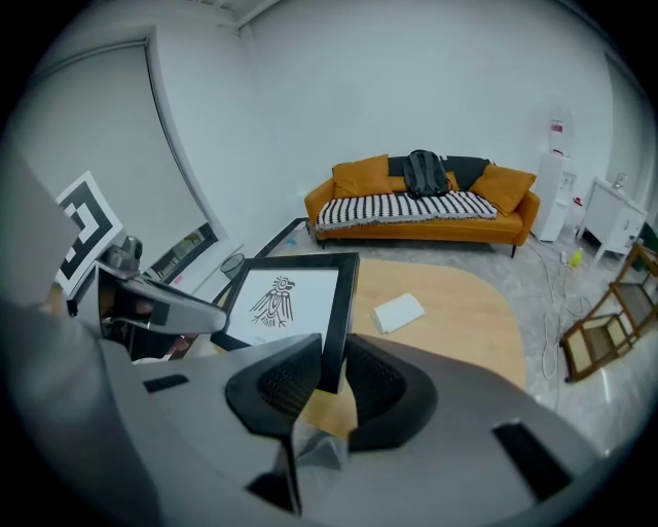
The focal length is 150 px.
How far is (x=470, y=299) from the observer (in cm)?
33.2

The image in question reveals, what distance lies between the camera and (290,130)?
1.335m

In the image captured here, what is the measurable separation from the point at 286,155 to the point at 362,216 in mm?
1266

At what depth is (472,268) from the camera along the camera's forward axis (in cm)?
88.3

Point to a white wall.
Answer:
(411,81)

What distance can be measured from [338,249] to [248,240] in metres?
0.889

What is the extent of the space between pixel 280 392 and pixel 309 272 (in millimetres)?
95

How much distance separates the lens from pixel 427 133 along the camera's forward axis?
3.197 feet

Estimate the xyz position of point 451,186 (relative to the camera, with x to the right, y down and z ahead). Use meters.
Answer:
(0.925, -0.573, 0.954)

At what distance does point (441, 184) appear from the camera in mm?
954

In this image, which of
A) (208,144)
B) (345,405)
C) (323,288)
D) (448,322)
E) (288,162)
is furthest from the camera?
(288,162)

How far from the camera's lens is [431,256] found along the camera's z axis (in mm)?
1063

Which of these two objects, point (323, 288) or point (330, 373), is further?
point (323, 288)

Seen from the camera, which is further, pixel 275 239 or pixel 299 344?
pixel 275 239

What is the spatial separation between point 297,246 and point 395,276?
4.384 feet

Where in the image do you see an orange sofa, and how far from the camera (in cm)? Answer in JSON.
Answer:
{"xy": [426, 232], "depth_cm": 92.8}

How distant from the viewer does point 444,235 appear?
2.920ft

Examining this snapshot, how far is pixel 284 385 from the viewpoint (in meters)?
0.066

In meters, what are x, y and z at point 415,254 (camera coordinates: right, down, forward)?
(0.656, -0.048, 1.125)
